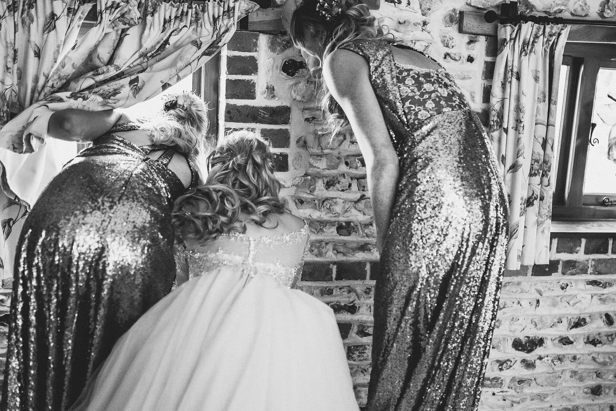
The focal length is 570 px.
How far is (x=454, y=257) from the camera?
1.88 meters

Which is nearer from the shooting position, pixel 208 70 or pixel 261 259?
pixel 261 259

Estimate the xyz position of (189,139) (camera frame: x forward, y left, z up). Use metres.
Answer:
(2.14, 0.44, 0.25)

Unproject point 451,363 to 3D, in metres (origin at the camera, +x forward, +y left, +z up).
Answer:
(1.90, -0.49, -0.54)

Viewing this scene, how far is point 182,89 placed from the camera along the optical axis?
252 centimetres

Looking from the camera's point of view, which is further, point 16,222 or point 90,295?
point 16,222

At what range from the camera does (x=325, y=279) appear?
2547 millimetres

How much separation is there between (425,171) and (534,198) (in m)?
0.95

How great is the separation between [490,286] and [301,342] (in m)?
0.72

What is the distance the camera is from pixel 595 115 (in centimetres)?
292

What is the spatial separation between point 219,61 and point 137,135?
606mm

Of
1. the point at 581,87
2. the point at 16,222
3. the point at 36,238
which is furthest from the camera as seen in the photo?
the point at 581,87

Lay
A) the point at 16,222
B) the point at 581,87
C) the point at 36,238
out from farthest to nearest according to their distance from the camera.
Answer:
the point at 581,87 → the point at 16,222 → the point at 36,238

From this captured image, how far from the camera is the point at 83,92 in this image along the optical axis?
2171 millimetres

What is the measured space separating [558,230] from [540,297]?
1.13 ft

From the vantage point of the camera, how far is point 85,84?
218 centimetres

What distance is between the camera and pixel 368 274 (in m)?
2.57

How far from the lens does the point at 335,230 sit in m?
2.55

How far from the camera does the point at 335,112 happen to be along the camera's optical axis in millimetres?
2325

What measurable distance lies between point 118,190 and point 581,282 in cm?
225

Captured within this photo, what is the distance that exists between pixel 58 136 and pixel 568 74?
2.39 meters

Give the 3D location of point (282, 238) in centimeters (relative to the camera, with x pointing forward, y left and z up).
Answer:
(187, 8, -11)
